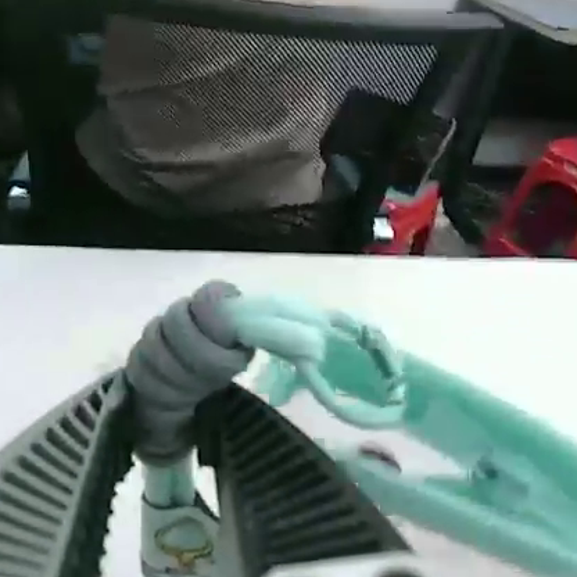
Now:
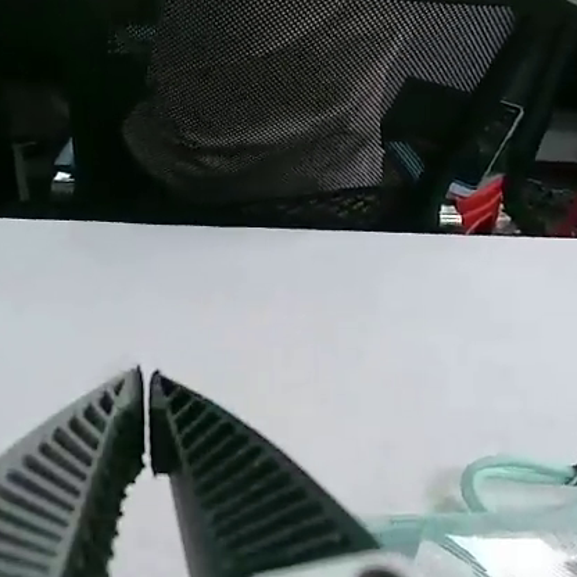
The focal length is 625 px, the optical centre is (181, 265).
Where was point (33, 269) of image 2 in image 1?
out of view
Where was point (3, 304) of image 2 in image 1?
out of view
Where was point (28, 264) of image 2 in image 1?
out of view
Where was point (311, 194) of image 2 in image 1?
[255, 209]
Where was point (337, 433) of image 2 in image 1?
hidden
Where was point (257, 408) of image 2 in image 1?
hidden
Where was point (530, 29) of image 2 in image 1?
[449, 64]
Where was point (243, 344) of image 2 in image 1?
hidden
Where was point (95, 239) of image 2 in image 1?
[55, 265]
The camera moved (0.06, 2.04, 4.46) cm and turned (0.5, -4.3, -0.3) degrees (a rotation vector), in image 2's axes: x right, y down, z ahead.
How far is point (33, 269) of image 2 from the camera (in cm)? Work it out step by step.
Match in image 1: out of view, so can't triangulate
Depth by eye ≈ 38.5 cm
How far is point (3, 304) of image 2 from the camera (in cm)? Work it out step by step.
Match in image 1: out of view, so can't triangulate
Depth by eye ≈ 35.7 cm
